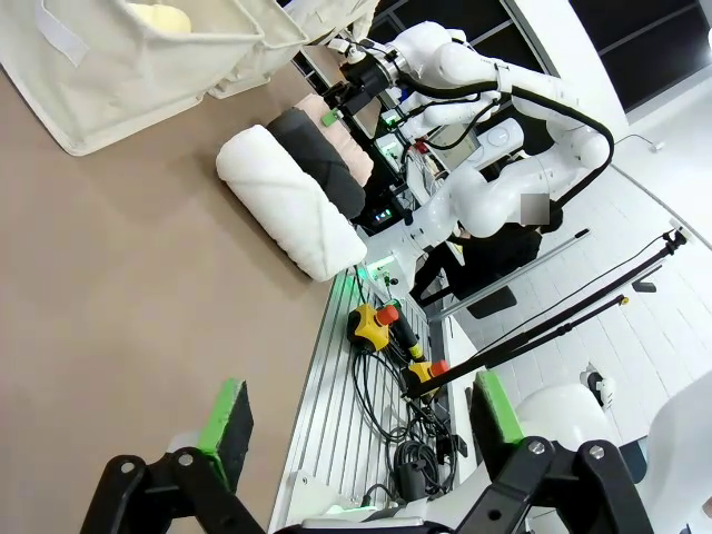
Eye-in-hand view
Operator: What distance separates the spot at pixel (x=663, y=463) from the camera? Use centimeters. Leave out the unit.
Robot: 25.0
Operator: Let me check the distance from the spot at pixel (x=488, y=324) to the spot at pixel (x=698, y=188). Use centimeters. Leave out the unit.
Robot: 194.7
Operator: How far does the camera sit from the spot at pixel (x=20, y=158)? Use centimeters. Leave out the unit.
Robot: 23.3
